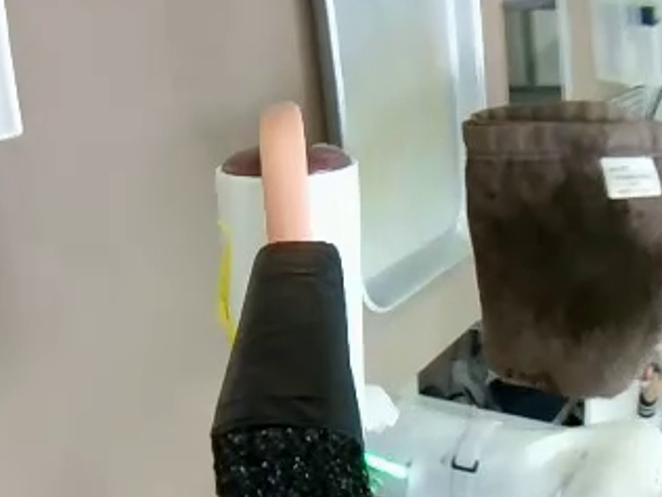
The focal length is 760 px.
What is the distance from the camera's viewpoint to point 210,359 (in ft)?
1.750

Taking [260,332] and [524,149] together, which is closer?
[260,332]

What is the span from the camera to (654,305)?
39.9cm

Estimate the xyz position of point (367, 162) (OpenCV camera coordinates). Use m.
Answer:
(0.034, -0.077, 0.683)

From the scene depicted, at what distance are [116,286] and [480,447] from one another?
0.589 metres

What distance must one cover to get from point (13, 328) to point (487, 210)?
26.8cm

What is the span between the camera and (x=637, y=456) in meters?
0.836

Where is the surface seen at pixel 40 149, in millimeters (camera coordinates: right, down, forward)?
(-160, -57, 400)

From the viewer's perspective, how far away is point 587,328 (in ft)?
1.339

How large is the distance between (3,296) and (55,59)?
0.449 feet

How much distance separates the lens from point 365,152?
0.677m

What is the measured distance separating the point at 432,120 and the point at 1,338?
0.527m

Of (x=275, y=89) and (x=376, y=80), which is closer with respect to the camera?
(x=275, y=89)

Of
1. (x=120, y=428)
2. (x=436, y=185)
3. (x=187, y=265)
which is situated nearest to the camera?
(x=120, y=428)

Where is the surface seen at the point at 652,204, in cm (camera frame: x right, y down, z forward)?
(17.3, -2.6, 38.6)

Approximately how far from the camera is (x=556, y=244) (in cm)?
40.2

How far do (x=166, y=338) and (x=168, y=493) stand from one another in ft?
0.371

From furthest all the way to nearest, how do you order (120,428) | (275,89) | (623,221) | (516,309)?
(275,89)
(120,428)
(516,309)
(623,221)

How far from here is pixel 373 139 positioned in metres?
0.689

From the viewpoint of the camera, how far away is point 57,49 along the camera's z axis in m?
0.404

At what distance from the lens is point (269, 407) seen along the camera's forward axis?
0.319 feet

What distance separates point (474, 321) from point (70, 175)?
0.617m

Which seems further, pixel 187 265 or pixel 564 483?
pixel 564 483
